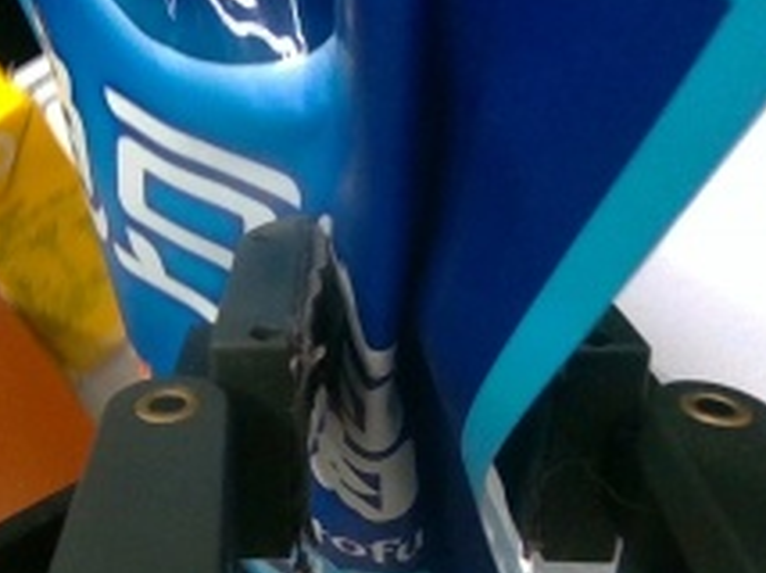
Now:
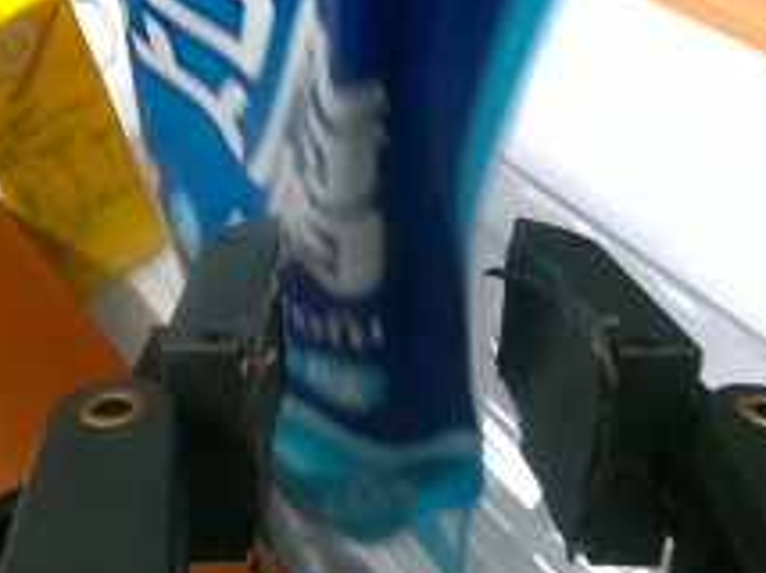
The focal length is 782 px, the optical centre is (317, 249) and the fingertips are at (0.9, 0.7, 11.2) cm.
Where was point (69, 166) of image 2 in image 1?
[58, 253]
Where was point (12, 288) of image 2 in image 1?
[9, 373]
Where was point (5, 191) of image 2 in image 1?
[1, 282]
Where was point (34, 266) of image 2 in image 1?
[28, 353]
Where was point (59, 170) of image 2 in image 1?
[49, 257]
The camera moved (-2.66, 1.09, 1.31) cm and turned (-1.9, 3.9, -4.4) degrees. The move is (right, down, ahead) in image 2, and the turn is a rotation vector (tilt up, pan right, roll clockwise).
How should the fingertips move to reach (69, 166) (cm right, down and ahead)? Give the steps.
Same point in image 1: (58, 253)
Lens distortion: small
With the camera's turn undone = (58, 253) rotated by (1.9, -3.9, 4.4) degrees = (-1, 204)
Disparity in x = -1 - 69 = -70 px
Pixels from centre = -1 - 317 = -318 px
Depth = (focal length * move right - pixels from centre * move ahead) / disparity = (782 * (-2.66) - (-318) * 1.31) / (-70) = (-2080.12 - (-416.58)) / (-70) = -1663.54 / (-70) = 23.8 cm
Right of the camera = (x - centre x) * depth / focal length = (69 - 317) * 23.8 / 782 = -7.5 cm
Down from the camera = (y - centre y) * depth / focal length = (166 - 249) * 23.8 / 782 = -2.5 cm
Offset = (right, down, depth) - fingertips = (-7.5, -2.5, 23.8) - (0.9, 0.7, 11.2) = (-8.4, -3.2, 12.6) cm
Between the fingers? no
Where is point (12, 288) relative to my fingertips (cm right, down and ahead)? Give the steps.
Same point in image 1: (9, 373)
Lens distortion: small
With the camera's turn undone = (9, 373) rotated by (1.9, -3.9, 4.4) degrees = (-61, 323)
Disparity in x = -61 - 12 = -73 px
Pixels from centre = -61 - 317 = -378 px
Depth = (focal length * move right - pixels from centre * move ahead) / disparity = (782 * (-2.66) - (-378) * 1.31) / (-73) = (-2080.12 - (-495.18)) / (-73) = -1584.94 / (-73) = 21.7 cm
Right of the camera = (x - centre x) * depth / focal length = (12 - 317) * 21.7 / 782 = -8.5 cm
Down from the camera = (y - centre y) * depth / focal length = (288 - 249) * 21.7 / 782 = 1.1 cm
Offset = (right, down, depth) - fingertips = (-8.5, 1.1, 21.7) - (0.9, 0.7, 11.2) = (-9.4, 0.4, 10.5) cm
Between the fingers? no
